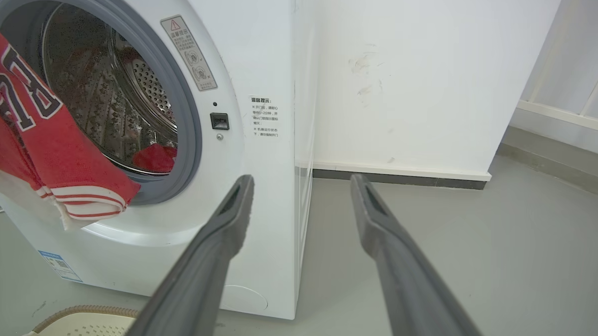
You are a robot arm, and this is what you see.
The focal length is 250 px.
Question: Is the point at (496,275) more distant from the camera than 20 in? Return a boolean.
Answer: true

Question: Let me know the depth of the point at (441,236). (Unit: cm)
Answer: Measured from the camera, the point at (441,236) is 76.7 cm away.

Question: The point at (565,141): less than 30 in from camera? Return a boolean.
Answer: false

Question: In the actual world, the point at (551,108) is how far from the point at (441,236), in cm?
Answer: The distance of the point at (551,108) from the point at (441,236) is about 95.6 cm.

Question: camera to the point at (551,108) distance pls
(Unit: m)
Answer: The distance between the lens and the point at (551,108) is 1.107 m.

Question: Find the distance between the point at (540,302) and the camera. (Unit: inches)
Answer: The distance from the camera to the point at (540,302) is 22.9 in.

